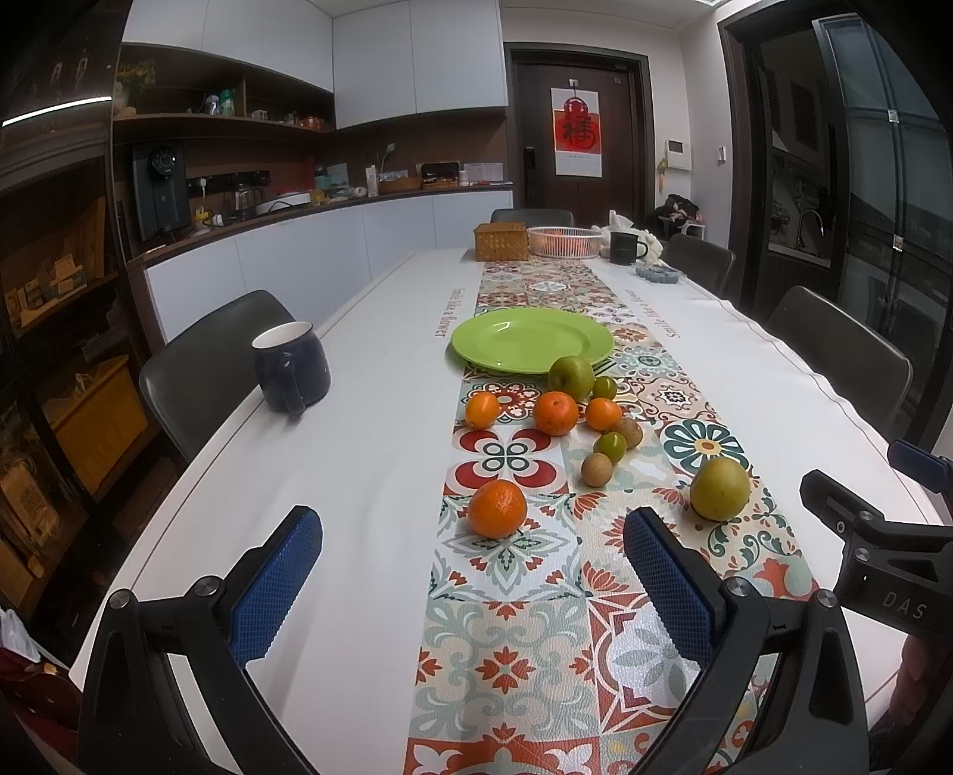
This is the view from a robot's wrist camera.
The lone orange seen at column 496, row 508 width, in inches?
1.5 inches
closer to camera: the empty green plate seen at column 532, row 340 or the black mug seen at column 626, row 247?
the empty green plate
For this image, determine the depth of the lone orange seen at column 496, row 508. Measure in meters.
0.227 meters
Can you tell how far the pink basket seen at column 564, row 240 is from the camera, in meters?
0.990 meters
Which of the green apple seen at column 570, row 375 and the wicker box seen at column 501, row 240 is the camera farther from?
the wicker box
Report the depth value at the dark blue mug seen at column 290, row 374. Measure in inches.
13.8 inches
